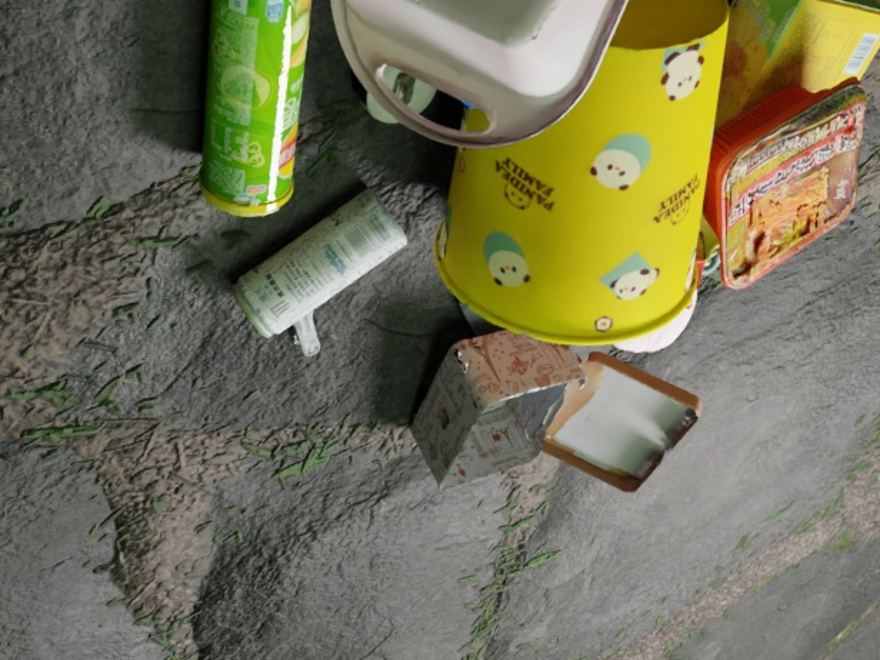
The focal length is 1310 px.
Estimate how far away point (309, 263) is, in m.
1.080
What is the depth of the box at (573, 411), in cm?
136.5
